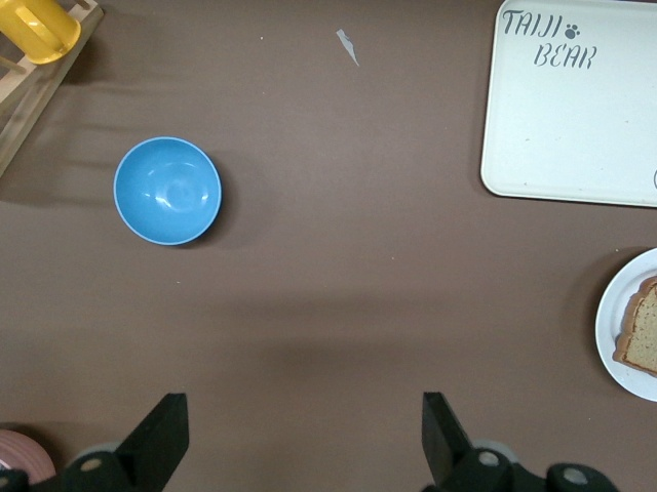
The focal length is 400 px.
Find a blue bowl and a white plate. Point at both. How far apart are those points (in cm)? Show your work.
Blue bowl: pixel (167, 183), depth ≈ 53.4 cm
White plate: pixel (640, 383), depth ≈ 55.5 cm
Gap across the image ≈ 71.1 cm
Depth gap = 55.5 - 53.4 = 2.1 cm
Distance = √(gap across the image² + depth gap²) = √(71.1² + 2.1²) = 71.1 cm
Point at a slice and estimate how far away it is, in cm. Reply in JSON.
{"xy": [638, 340], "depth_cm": 52.9}
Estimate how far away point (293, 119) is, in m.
0.539
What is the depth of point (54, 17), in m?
0.451
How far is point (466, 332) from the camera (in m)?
0.567
